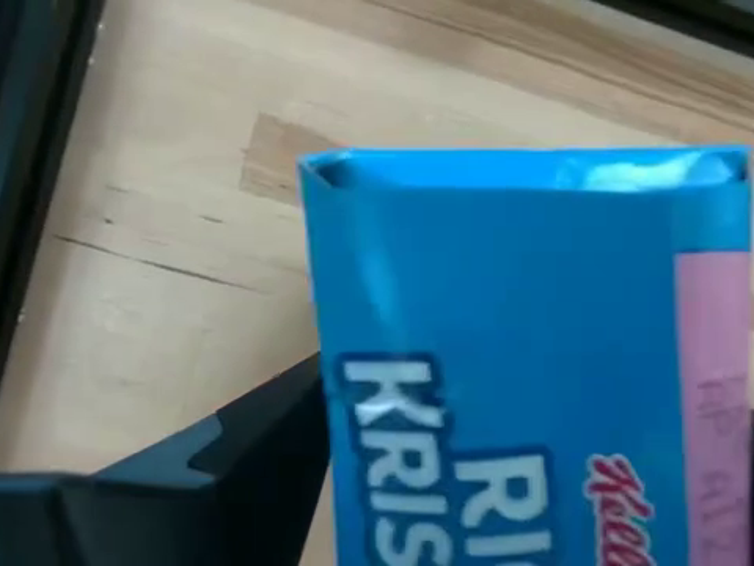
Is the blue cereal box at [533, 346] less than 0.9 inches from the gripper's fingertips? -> no
